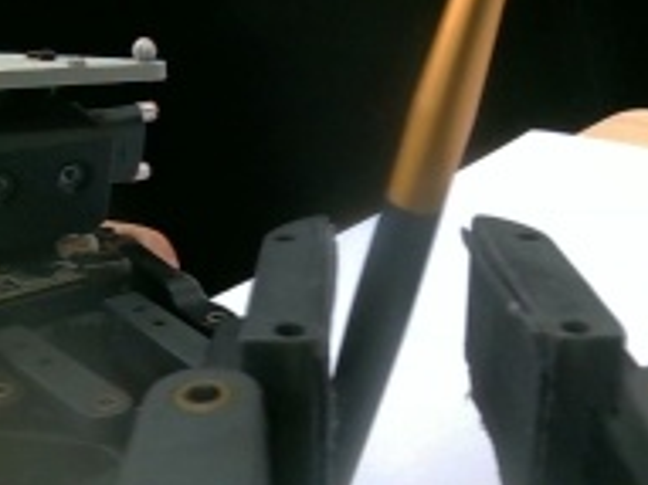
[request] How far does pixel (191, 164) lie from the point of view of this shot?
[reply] It's 1342 millimeters away.
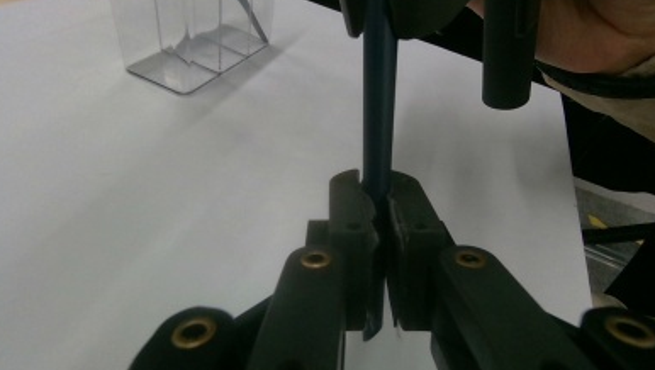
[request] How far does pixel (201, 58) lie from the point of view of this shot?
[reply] It's 271 millimeters away.
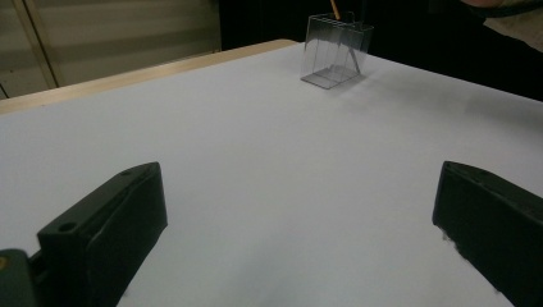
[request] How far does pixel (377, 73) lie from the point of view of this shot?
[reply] It's 540 millimeters away.
